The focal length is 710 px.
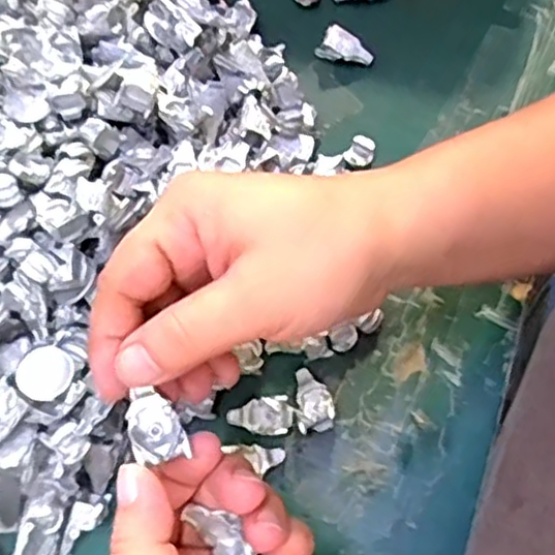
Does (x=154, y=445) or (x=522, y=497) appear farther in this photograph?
(x=154, y=445)

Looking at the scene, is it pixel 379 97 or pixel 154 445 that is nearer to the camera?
pixel 154 445

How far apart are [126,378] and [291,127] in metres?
0.184

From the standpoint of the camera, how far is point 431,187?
246 mm

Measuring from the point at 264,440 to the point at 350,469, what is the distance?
4.3 centimetres

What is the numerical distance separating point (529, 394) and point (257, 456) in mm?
144

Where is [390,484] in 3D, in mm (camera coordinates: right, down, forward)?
(53, 97, 328)

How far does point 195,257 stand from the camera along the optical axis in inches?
9.38

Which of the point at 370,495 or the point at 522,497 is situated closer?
the point at 522,497

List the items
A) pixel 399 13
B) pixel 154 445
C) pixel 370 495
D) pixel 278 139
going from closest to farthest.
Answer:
pixel 154 445 → pixel 370 495 → pixel 278 139 → pixel 399 13

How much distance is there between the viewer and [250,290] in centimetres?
22.4

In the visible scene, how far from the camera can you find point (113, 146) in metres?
0.350

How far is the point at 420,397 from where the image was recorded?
0.340 m

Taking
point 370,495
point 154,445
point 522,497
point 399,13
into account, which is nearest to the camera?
point 522,497

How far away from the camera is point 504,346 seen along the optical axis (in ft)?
1.126

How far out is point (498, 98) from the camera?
15.39 inches

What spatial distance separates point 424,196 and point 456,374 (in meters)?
0.129

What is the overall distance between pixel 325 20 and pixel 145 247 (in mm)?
246

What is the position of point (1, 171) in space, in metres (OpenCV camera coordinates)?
(-0.122, -0.047, 0.322)

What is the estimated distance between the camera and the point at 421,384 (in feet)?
1.120

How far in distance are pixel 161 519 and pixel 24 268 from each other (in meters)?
0.137

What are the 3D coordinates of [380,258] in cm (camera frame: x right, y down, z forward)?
(3.5, -0.6, 23.7)

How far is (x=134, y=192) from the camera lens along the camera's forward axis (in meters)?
0.340
